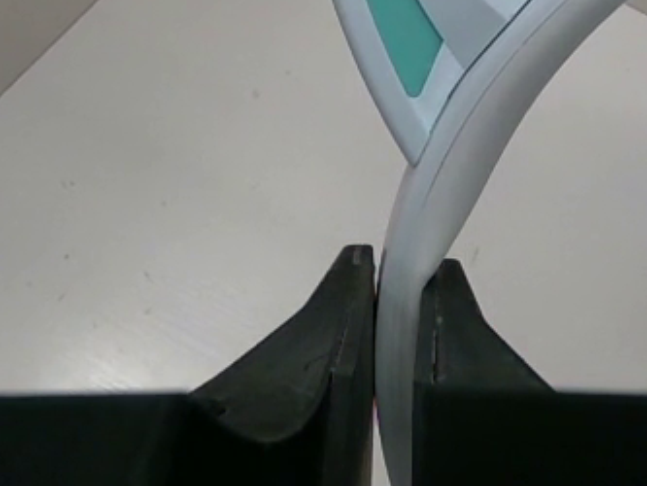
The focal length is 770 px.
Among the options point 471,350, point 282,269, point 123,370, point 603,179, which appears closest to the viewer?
point 471,350

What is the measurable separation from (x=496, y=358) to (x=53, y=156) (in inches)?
21.39

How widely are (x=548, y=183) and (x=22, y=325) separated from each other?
396 mm

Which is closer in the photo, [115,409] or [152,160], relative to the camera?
[115,409]

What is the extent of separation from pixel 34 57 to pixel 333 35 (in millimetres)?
233

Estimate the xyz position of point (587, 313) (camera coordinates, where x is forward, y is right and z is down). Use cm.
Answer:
(56.1, 19.9, 5.4)

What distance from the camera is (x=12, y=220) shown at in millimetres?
561

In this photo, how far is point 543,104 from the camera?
0.635m

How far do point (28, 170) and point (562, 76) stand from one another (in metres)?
0.436

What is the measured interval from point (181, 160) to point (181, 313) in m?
0.120

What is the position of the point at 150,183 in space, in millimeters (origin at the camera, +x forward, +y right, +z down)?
(580, -124, -44)

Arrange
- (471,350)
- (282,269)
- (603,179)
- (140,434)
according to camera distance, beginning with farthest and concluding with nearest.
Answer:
(603,179), (282,269), (471,350), (140,434)

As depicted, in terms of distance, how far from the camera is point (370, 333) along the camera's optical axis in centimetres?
10.7

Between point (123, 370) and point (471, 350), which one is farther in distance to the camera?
point (123, 370)

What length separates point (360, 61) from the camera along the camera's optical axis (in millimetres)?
120

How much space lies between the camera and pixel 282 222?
57.4cm

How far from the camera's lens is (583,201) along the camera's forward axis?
0.600 metres

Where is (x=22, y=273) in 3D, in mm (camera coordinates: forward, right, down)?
(547, -199, 19)

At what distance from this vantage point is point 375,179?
594 millimetres

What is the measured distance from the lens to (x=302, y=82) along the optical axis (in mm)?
625

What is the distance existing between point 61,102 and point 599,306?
1.430 feet

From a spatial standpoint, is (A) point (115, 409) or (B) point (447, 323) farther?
(B) point (447, 323)

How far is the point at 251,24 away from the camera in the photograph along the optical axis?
645 mm
